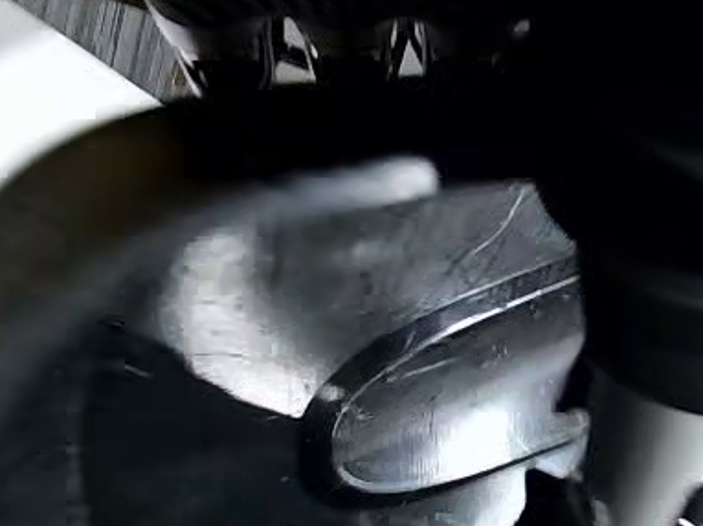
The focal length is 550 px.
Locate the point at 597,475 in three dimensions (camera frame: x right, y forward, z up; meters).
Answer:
(0.048, 0.099, -0.042)

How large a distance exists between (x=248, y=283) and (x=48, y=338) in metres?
0.041

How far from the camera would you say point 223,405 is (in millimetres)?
149

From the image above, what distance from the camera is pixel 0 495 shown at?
0.127m

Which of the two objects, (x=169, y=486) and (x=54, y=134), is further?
(x=54, y=134)

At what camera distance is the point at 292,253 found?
0.138 m

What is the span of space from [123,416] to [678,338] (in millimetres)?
124

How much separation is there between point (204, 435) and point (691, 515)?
0.381 ft

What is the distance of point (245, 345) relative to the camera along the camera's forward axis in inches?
5.94

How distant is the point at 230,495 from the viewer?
0.154 meters

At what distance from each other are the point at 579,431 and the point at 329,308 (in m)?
0.165

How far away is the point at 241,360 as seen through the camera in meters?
0.152

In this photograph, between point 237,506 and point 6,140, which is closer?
point 237,506

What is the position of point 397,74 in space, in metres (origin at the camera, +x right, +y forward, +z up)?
(0.009, 0.107, 0.034)

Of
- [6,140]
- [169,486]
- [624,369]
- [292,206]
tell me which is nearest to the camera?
[624,369]

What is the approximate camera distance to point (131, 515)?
0.140 metres

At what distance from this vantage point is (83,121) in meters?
0.271

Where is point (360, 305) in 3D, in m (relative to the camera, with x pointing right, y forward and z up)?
(0.003, 0.158, -0.012)

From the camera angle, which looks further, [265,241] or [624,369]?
[265,241]

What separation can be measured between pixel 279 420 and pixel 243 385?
0.016m

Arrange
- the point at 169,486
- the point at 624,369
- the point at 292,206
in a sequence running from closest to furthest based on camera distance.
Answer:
the point at 624,369 → the point at 292,206 → the point at 169,486

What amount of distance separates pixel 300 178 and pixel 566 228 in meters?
0.042

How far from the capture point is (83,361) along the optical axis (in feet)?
0.419
